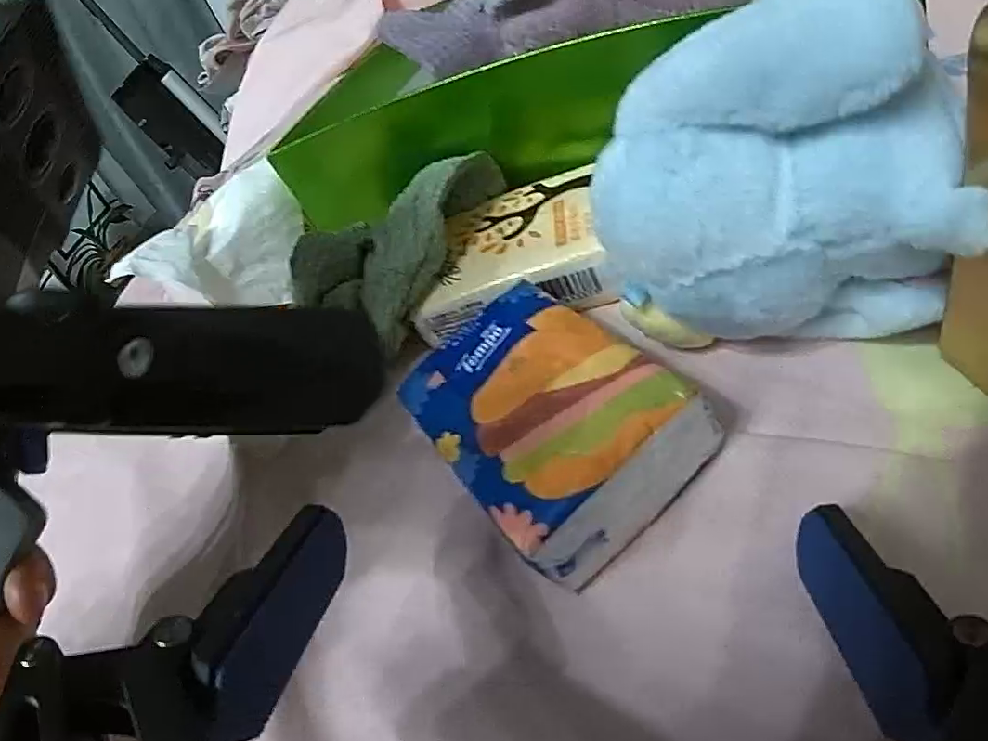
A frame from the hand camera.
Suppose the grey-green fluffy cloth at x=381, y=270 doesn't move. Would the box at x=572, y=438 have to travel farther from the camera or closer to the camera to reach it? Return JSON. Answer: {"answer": "farther"}
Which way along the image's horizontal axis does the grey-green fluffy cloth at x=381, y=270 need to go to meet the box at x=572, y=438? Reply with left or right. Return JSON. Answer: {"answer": "right"}
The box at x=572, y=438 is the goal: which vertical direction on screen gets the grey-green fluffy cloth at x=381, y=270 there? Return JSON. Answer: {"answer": "down"}
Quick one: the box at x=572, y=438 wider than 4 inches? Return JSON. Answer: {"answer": false}
